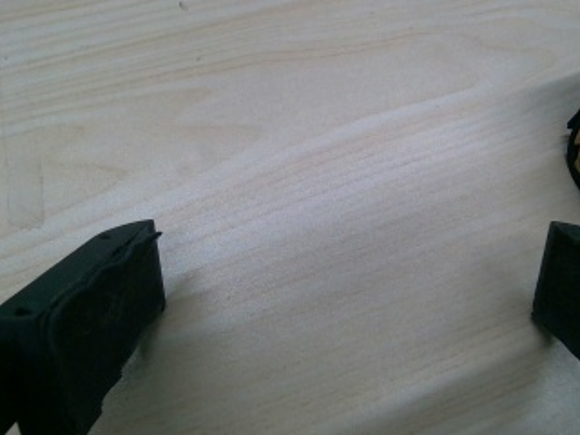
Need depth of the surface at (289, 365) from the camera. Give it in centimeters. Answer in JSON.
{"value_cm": 9.4}
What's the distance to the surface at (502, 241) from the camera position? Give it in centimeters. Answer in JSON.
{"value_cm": 10.4}
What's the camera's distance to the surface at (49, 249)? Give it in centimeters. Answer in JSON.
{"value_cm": 11.1}
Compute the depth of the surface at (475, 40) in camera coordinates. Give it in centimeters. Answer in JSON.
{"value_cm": 13.6}
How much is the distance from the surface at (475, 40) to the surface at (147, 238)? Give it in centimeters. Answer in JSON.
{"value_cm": 12.8}
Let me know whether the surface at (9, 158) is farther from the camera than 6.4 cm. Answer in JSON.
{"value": true}
